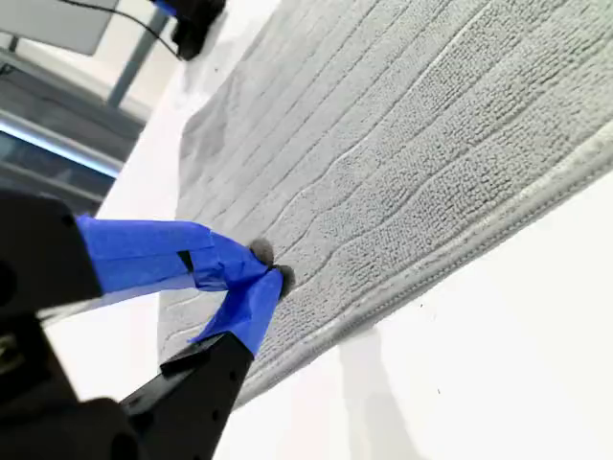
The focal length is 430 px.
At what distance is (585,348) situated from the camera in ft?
0.314

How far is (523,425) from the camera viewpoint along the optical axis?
100 mm

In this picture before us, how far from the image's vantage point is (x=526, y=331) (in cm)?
10.7

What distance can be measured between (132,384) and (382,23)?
25.6cm

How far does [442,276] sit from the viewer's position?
0.130m

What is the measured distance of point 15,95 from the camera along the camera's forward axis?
2019mm

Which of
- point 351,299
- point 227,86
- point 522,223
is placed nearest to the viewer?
point 522,223

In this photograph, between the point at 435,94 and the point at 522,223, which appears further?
the point at 435,94

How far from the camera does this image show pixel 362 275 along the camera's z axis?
0.497 feet

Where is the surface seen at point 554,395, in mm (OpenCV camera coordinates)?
(55, 37, 98)

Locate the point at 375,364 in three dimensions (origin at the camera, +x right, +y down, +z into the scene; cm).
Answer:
(2.1, 4.3, 13.8)

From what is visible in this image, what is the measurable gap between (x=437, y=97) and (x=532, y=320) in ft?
0.279

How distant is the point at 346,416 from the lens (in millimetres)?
140

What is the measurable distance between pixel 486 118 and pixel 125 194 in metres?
0.462

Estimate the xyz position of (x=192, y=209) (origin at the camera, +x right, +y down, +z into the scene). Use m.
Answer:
(-0.085, -0.015, 0.311)

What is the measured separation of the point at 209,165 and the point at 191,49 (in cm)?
20.7

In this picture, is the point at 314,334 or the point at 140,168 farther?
the point at 140,168

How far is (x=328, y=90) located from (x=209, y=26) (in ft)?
0.979

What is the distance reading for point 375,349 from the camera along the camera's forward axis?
140mm

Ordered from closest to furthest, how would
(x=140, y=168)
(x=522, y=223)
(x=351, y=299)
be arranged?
(x=522, y=223), (x=351, y=299), (x=140, y=168)

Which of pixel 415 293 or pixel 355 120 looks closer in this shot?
pixel 415 293

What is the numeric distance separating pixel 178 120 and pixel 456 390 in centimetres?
38.9

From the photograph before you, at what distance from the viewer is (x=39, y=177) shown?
7.152 feet
